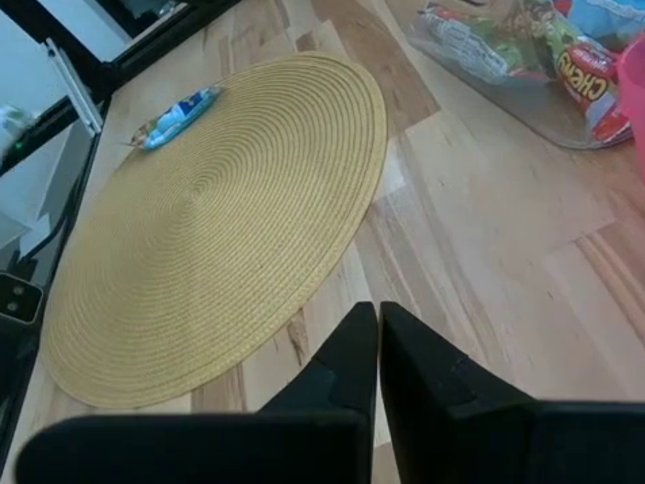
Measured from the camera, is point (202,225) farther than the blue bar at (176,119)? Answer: no
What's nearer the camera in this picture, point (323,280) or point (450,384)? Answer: point (450,384)
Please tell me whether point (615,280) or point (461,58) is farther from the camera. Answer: point (461,58)
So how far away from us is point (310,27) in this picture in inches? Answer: about 19.0 inches
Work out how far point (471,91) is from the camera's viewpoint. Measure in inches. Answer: about 11.8 inches
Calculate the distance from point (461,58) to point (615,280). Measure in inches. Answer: about 7.2 inches
